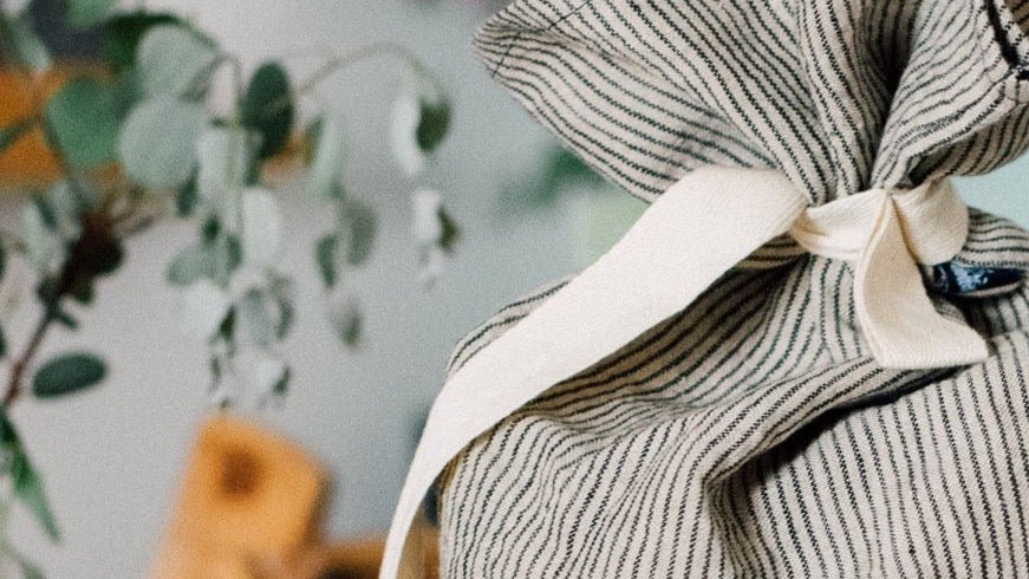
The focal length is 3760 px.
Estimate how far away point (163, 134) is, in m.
1.356
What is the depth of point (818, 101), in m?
1.103
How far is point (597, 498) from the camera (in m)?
1.071
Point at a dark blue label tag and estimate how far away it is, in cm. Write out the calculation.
Position in the image: (972, 280)
Endpoints: (927, 280), (1022, 278)
Apparent span = √((1022 − 927)² + (280 − 278)²) = 95 px
Actual span ≈ 2.8 cm
Depth = focal length × actual span / apparent span = 3760 × 2.8 / 95 = 110.8 cm
